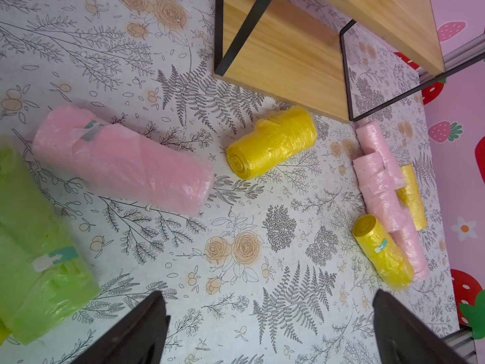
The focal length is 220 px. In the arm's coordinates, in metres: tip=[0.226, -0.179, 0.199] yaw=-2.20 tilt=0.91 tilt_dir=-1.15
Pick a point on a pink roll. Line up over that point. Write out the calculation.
Pink roll: pixel (123, 159)
Going straight down, the gripper lands at: (182, 264)
Offset right in the picture: about -0.069 m
Offset up in the picture: about 0.088 m
Picture right, in the arm's axes = (cos(yaw), sin(yaw)) = (cos(-2.20), sin(-2.20)) = (-0.589, -0.808)
Picture up, in the arm's axes = (-sin(yaw), cos(yaw)) = (0.808, -0.589)
Move = offset right * picture right + offset up * picture up = -0.069 * (-0.589, -0.808) + 0.088 * (0.808, -0.589) = (0.112, 0.004) m
Goal = tip + move = (0.226, -0.179) + (0.112, 0.004) = (0.338, -0.175) m
Length of the move = sqrt(0.112^2 + 0.004^2) = 0.112 m
Lined up to begin with (within 0.02 m)? 0.112 >= 0.02, so no
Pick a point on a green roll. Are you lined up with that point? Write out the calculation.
Green roll: pixel (16, 235)
Going straight down, the gripper lands at: (182, 264)
Offset right in the picture: about -0.125 m
Offset up in the picture: about 0.027 m
Picture right, in the arm's axes = (cos(yaw), sin(yaw)) = (cos(-2.20), sin(-2.20)) = (-0.589, -0.808)
Picture up, in the arm's axes = (-sin(yaw), cos(yaw)) = (0.808, -0.589)
Move = offset right * picture right + offset up * picture up = -0.125 * (-0.589, -0.808) + 0.027 * (0.808, -0.589) = (0.095, 0.085) m
Goal = tip + move = (0.226, -0.179) + (0.095, 0.085) = (0.321, -0.094) m
Length of the move = sqrt(0.095^2 + 0.085^2) = 0.127 m
Lined up (within 0.02 m)? 0.127 >= 0.02, so no
